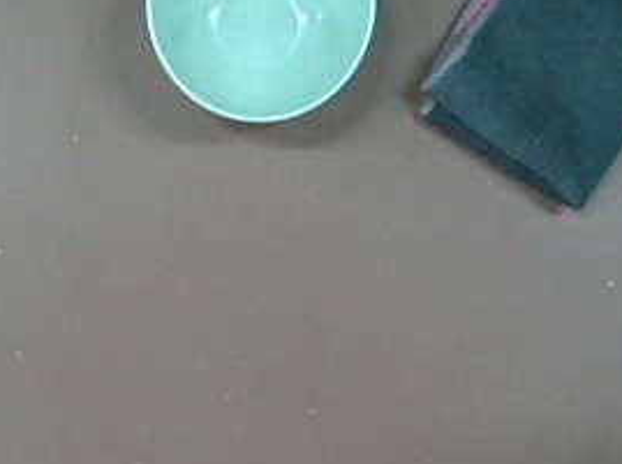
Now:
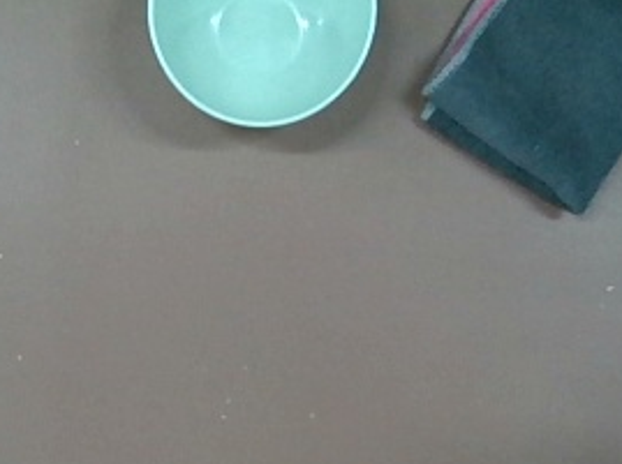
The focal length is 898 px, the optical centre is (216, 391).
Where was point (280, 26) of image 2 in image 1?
[279, 21]
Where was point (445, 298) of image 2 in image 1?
[444, 294]
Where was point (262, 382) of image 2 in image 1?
[261, 378]
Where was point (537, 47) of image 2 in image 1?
[537, 42]
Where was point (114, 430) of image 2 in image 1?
[113, 426]
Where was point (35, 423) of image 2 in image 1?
[34, 419]
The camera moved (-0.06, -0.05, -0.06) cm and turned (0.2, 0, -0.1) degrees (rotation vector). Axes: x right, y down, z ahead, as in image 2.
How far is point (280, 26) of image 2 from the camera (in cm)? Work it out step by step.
Match in image 1: (279, 21)
Lens distortion: small
Without the rotation = (279, 21) rotated by (-0.2, 0, 0.1) degrees = (280, 25)
Parallax in y = 25 − 26 = -1 px, too small to triangulate
Depth ≈ 50.0 cm
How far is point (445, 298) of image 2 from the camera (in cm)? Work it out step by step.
Match in image 1: (444, 294)
Lens distortion: small
Without the rotation = (444, 294) rotated by (-0.2, 0, 0.1) degrees = (444, 298)
Parallax in x = 444 − 445 = -1 px, too small to triangulate
Depth ≈ 53.7 cm
